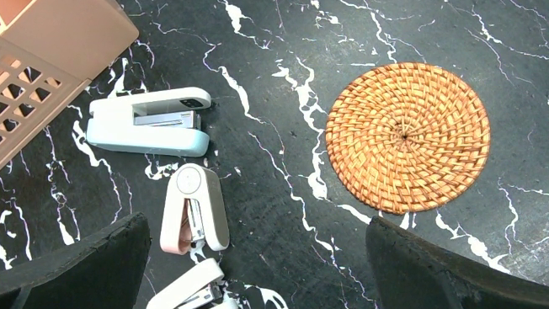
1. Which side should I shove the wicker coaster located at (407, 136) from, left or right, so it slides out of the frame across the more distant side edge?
Right
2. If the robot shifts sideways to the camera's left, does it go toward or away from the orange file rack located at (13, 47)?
Toward
